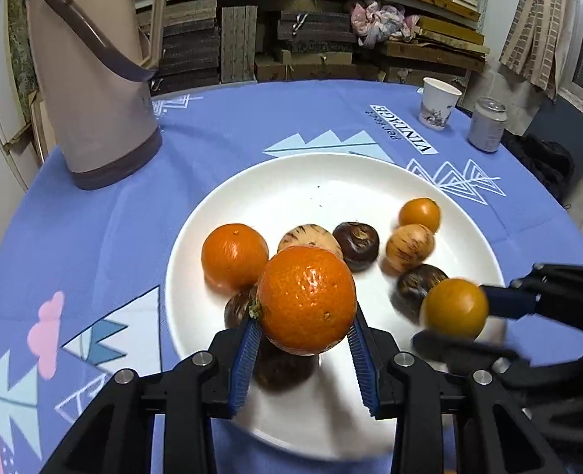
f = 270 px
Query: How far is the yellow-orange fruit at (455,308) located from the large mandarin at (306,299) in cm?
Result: 7.6 cm.
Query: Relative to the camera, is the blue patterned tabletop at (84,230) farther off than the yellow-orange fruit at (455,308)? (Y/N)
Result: Y.
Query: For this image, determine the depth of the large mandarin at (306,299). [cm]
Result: 9.3 cm.
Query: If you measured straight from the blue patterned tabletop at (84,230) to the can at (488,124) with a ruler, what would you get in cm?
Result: 60.6 cm.
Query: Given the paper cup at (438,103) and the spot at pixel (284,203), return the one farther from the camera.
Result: The paper cup at (438,103).
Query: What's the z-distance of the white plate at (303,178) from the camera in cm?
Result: 26.4 cm.
